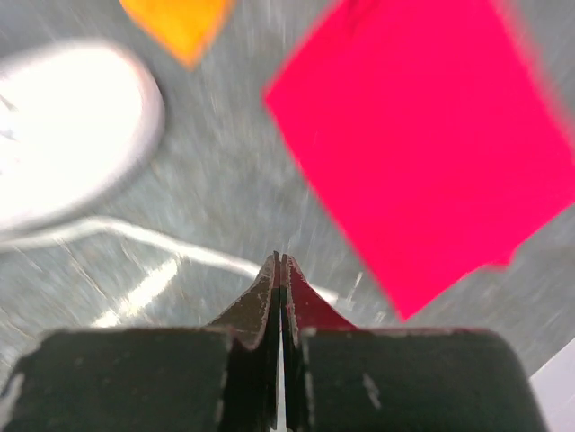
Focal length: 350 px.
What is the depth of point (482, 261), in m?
0.350
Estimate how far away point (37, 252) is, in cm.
28.9
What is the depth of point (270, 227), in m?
0.322
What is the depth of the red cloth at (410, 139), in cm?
33.7
